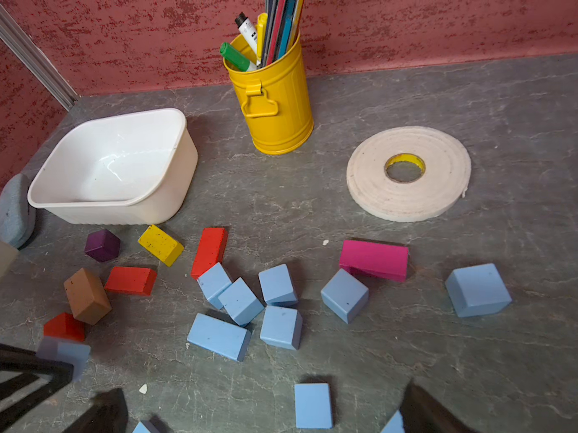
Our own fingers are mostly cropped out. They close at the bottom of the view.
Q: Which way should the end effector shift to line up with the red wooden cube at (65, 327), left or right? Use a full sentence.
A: To grasp the red wooden cube at (65, 327), the jaws have to slide left.
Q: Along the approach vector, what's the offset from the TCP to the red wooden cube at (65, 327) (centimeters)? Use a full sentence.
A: Along where the gripper points, the separation between its tips and the red wooden cube at (65, 327) is 18.7 cm.
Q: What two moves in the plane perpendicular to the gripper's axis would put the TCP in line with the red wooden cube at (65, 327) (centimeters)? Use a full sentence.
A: To center the red wooden cube at (65, 327) on the tool axis, the gripper moves 22.6 cm to the left and 13.4 cm down.
